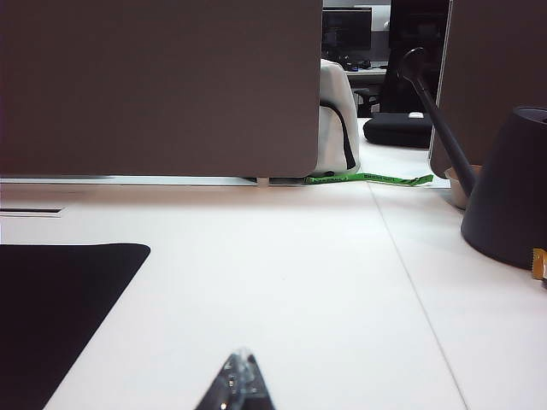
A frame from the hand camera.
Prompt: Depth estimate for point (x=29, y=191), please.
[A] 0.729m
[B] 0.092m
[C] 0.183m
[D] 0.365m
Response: [A]

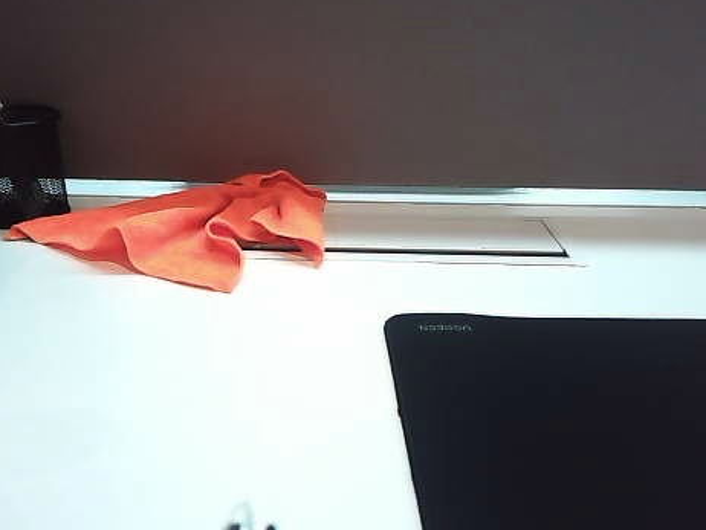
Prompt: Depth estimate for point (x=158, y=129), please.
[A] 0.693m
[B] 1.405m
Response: [A]

